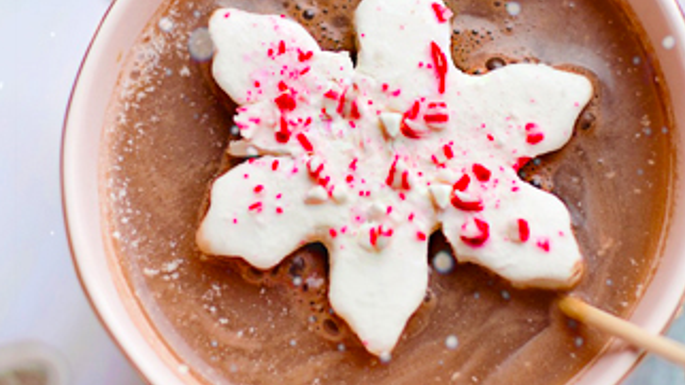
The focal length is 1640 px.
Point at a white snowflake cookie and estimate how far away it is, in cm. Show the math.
Pixel: (390, 156)
Endpoints: (215, 79), (564, 207)
Apparent size = √((564 − 215)² + (207 − 79)²) = 372 px
True size ≈ 5.1 cm
Distance from the camera = focal length × true size ÷ apparent size = 1640 × 5.1 ÷ 372 = 22.5 cm
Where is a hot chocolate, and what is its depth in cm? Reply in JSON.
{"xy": [464, 298], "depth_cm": 23.0}
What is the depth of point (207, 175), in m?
0.233
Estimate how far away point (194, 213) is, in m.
0.233
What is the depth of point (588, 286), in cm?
23.2
